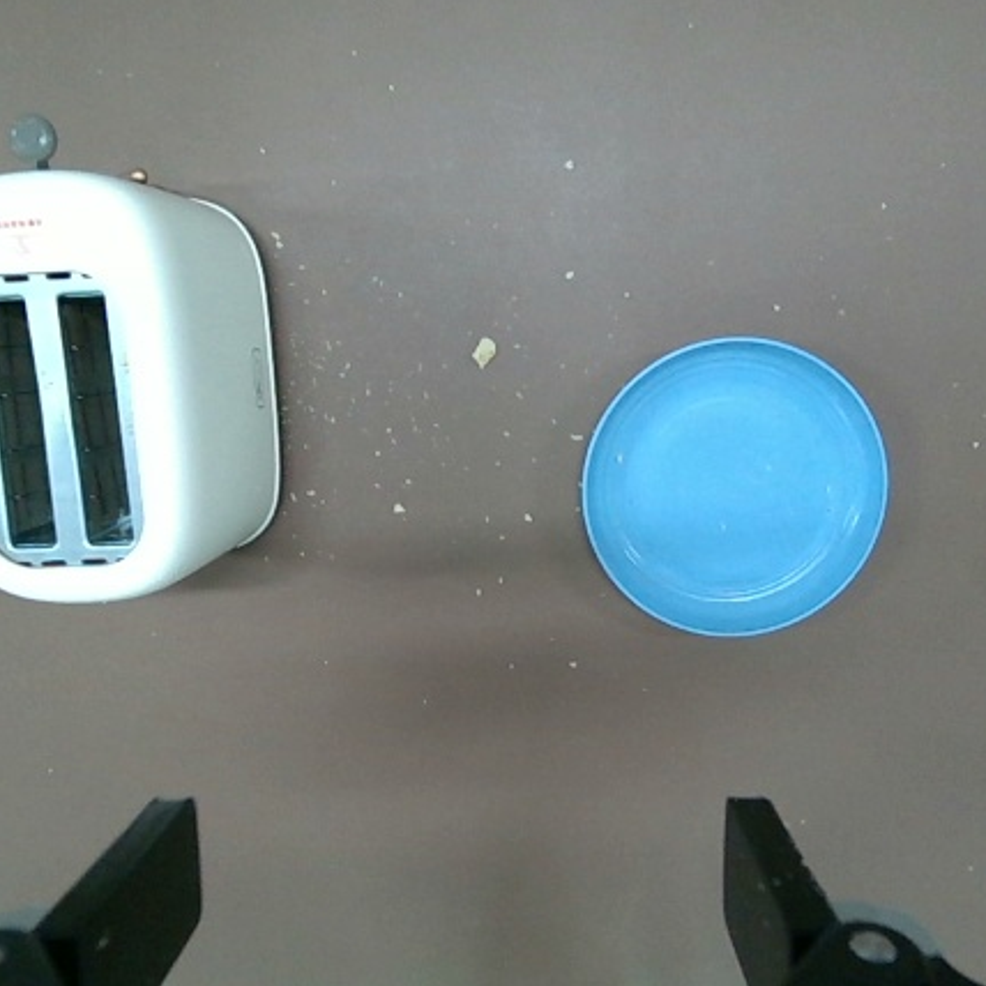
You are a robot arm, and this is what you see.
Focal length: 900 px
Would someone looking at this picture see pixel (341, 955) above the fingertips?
No.
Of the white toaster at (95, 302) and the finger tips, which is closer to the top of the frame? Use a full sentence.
The white toaster at (95, 302) is closer to the top edge than the finger tips.
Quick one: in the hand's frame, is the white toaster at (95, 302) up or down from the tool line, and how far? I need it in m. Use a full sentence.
The TCP, moving up or down in the gripper's own frame to center on the white toaster at (95, 302), needs to go 0.129 m up.
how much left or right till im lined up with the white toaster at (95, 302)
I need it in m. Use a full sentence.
The horizontal offset in the image from the tool tip to the white toaster at (95, 302) is 0.217 m to the left.
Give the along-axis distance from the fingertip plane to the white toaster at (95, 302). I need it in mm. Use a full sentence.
The white toaster at (95, 302) lies ahead of the gripper tips, along the gripper axis, by 319 mm.
